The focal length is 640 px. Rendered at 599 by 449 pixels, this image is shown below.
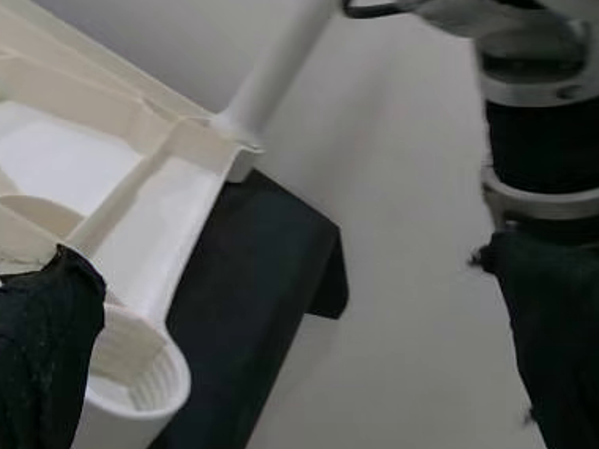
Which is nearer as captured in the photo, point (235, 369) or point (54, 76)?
point (235, 369)

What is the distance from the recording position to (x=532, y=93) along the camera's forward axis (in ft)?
0.82

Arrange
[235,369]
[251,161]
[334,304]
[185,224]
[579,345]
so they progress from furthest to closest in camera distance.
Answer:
1. [334,304]
2. [251,161]
3. [185,224]
4. [235,369]
5. [579,345]

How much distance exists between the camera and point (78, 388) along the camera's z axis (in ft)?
0.29

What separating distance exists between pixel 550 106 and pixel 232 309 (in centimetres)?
21.5

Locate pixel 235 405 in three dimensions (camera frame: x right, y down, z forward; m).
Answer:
(-0.032, 0.089, 0.311)

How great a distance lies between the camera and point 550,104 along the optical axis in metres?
0.25

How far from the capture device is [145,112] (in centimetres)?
49.5

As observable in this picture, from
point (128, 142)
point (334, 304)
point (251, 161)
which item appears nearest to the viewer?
point (128, 142)

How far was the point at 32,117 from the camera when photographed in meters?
0.43

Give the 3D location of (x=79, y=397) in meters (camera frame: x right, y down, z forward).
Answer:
(-0.031, 0.025, 0.089)

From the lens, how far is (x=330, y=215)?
26.48 inches

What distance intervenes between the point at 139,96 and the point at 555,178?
34.0 centimetres

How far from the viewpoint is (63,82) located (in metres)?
0.45

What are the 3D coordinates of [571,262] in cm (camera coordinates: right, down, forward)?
(3.6, 0.5, 8.7)

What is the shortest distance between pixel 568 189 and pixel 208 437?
0.618ft

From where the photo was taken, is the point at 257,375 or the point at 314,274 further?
the point at 314,274

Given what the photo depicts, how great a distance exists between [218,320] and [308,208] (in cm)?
27.5

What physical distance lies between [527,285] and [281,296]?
0.35 m

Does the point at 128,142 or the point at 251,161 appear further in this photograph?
the point at 251,161

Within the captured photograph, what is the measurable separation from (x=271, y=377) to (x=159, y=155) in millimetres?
197

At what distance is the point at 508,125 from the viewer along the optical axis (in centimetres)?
26.8

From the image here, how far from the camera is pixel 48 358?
0.08m
